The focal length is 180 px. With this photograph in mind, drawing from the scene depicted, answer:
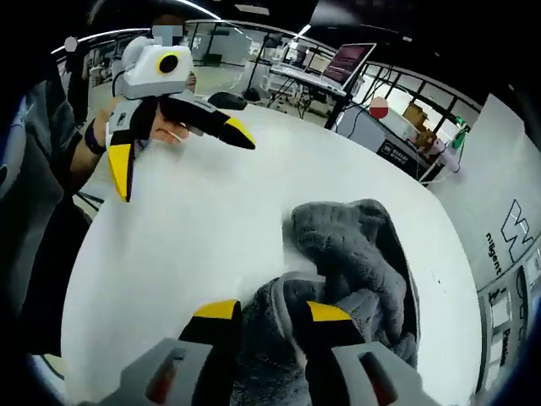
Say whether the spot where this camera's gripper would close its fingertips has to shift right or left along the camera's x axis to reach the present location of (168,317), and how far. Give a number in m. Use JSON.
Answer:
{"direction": "left", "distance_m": 0.106}

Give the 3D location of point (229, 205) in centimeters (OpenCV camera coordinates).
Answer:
(-6.6, -1.7, 27.0)

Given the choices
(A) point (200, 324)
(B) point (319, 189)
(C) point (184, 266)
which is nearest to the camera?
(A) point (200, 324)

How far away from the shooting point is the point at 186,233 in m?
0.204

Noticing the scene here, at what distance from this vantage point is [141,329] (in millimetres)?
103

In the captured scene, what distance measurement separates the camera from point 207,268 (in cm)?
18.0

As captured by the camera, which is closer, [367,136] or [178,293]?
[178,293]

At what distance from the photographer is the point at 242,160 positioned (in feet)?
1.357

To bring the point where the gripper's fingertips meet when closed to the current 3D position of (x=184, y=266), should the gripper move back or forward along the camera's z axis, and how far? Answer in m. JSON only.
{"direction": "forward", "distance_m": 0.043}

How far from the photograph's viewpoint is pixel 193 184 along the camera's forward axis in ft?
0.921

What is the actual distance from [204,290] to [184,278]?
0.95 inches

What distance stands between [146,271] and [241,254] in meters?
0.114

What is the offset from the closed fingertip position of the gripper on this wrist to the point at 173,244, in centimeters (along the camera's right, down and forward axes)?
(-12.7, -2.3, 5.8)

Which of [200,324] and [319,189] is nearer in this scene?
[200,324]

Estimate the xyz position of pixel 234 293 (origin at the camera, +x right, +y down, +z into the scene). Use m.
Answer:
(-0.038, 0.079, 0.168)

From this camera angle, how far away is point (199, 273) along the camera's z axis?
0.563 ft

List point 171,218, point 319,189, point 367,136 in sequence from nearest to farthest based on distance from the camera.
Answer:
point 171,218
point 319,189
point 367,136

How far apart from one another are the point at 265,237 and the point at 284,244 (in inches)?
1.12

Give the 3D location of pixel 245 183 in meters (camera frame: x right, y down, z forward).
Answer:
(-0.051, -0.065, 0.336)

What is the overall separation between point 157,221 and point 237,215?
0.381 feet

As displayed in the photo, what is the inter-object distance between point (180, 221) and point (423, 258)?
1.865ft

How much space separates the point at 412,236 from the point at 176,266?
600mm

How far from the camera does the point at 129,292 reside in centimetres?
12.2

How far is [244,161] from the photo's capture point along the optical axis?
1.343 ft

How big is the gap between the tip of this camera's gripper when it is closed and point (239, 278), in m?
0.074

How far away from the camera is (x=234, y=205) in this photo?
0.274 meters
